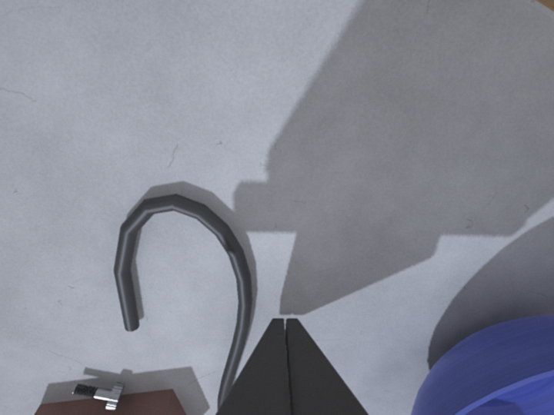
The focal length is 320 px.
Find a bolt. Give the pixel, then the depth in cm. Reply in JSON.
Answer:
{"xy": [101, 393], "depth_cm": 15.5}

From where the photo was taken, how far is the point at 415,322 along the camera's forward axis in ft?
0.477

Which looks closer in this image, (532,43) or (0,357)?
(532,43)

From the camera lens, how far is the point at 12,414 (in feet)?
0.574

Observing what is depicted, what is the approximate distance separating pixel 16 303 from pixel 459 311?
0.191m

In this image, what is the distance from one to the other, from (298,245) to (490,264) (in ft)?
0.257

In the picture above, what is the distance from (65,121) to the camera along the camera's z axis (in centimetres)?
10.0

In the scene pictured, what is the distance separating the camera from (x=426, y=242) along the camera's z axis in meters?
0.124

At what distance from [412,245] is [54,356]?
170 mm

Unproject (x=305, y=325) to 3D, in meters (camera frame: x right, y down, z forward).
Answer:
(0.013, 0.053, 0.145)

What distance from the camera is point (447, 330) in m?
0.148

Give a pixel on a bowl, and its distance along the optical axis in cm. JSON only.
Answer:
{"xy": [495, 373], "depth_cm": 10.7}

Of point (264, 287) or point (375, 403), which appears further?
point (375, 403)

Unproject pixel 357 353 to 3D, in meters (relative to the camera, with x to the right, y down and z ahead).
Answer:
(0.039, 0.071, 0.155)

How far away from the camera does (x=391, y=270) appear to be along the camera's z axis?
0.428ft

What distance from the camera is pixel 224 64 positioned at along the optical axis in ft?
0.303

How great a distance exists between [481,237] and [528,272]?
3.1 centimetres

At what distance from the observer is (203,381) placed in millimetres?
164

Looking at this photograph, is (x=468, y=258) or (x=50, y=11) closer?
(x=50, y=11)
